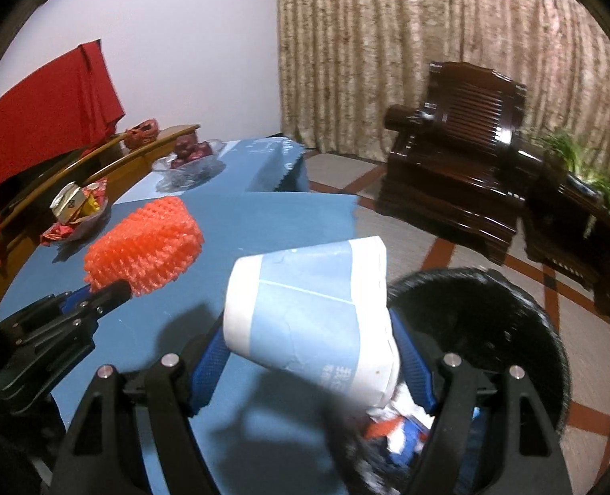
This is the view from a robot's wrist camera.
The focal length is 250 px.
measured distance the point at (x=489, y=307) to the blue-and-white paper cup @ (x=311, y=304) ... 34 cm
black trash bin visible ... Y
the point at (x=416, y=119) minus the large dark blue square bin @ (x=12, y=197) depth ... Not in the image
